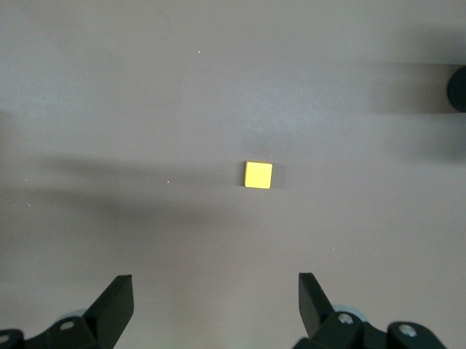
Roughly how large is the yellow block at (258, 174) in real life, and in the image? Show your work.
Actual size ≈ 5.0 cm
Endpoints: (245, 173), (271, 176)
Size in pixels = √((271 − 245)² + (176 − 173)²) = 26 px
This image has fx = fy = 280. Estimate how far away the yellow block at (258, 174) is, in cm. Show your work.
Distance from the camera = focal length × actual size / size in pixels = 280 × 5.0 / 26 = 53.8 cm
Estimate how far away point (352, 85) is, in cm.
57.1
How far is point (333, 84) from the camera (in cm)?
57.1
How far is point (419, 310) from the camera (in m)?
0.636
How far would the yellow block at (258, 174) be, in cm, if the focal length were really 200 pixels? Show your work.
Distance from the camera = focal length × actual size / size in pixels = 200 × 5.0 / 26 = 38.5 cm
